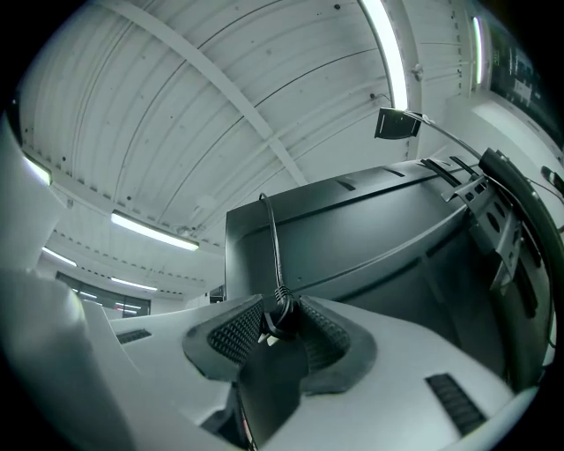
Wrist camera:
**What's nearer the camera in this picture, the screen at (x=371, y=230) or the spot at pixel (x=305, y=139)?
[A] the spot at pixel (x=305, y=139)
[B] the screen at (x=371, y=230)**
B

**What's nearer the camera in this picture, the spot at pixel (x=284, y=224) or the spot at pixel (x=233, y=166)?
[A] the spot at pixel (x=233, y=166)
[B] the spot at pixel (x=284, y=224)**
B

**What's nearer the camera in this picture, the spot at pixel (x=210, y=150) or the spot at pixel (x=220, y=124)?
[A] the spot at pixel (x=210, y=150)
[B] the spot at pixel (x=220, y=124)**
B

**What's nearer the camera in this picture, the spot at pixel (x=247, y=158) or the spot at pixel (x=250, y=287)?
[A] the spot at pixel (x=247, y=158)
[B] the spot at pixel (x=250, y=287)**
B

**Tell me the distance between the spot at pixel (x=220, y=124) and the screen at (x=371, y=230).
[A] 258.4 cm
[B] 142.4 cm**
B

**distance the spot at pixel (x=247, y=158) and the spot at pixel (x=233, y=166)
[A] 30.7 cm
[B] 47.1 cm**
A

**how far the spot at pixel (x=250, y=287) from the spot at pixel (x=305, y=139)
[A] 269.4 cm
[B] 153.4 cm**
B

